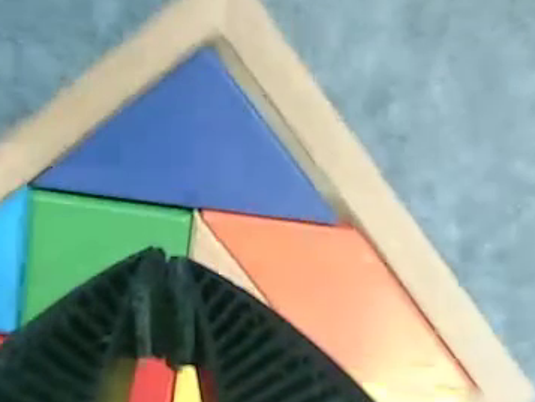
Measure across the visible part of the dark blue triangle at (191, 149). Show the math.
True span ≈ 3.5 cm
Opposite edges: (185, 205), (202, 49)
Span in the image = √((202 − 185)² + (205 − 49)²) = 157 px
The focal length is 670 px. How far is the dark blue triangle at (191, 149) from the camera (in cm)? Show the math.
Depth = focal length × true span ÷ span in the image = 670 × 3.5 ÷ 157 = 14.9 cm
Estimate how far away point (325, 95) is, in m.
0.15
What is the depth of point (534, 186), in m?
0.16
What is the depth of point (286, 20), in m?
0.15
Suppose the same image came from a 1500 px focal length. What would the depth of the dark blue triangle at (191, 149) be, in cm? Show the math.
Depth = focal length × true span ÷ span in the image = 1500 × 3.5 ÷ 157 = 33.4 cm
